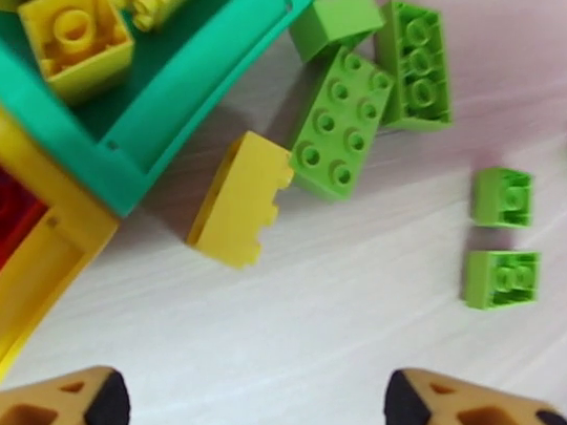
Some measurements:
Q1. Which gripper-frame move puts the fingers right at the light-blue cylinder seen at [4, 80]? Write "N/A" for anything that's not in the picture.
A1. N/A

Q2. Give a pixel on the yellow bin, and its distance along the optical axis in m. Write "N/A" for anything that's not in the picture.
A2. [8, 289], 0.123 metres

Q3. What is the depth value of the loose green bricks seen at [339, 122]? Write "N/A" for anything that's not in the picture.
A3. Around 0.188 metres.

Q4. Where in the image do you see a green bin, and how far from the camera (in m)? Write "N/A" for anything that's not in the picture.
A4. [187, 94], 0.151 metres

